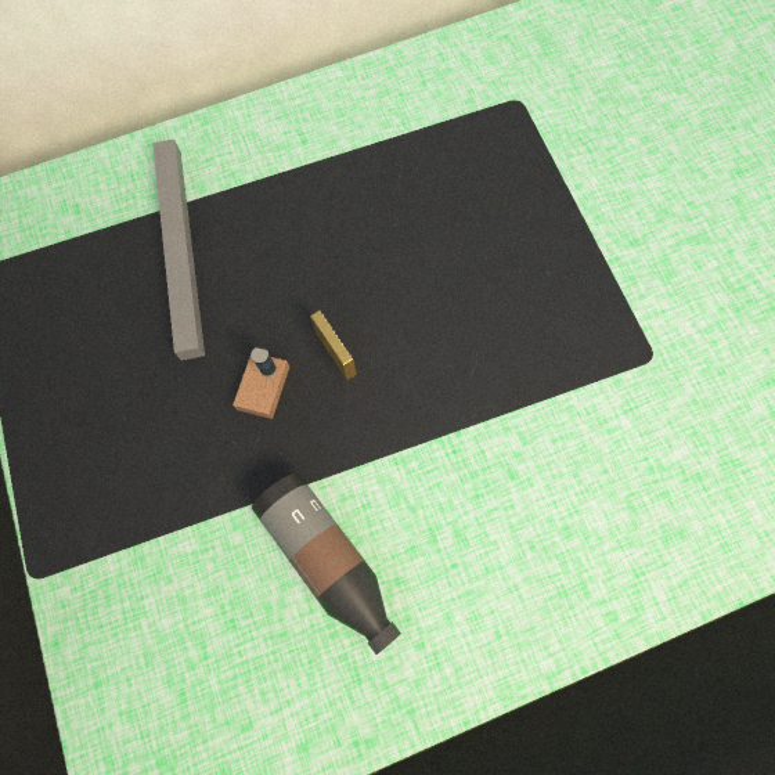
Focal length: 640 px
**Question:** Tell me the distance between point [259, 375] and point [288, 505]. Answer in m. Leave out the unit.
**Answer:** 0.15

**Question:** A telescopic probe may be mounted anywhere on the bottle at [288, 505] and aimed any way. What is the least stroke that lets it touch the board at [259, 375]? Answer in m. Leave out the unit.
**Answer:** 0.07

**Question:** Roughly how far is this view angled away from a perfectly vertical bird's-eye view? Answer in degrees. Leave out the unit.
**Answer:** 18

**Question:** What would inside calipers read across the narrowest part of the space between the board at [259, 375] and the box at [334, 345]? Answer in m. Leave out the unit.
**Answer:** 0.04

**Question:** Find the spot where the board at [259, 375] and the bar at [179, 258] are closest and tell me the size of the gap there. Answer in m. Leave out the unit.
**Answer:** 0.06

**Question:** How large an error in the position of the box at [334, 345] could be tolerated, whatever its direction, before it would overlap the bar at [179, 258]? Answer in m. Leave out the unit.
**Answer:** 0.13

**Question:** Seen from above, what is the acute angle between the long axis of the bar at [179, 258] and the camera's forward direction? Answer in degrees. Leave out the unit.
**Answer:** 6

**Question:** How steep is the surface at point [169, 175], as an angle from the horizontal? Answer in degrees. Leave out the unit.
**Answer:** 0

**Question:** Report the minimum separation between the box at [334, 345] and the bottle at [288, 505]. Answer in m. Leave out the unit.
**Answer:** 0.12

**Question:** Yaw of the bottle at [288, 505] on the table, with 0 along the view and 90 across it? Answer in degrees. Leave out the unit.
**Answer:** 34

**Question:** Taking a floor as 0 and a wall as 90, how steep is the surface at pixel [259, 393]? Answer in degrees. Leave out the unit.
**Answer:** 0

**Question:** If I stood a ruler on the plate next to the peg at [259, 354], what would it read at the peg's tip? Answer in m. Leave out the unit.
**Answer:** 0.05

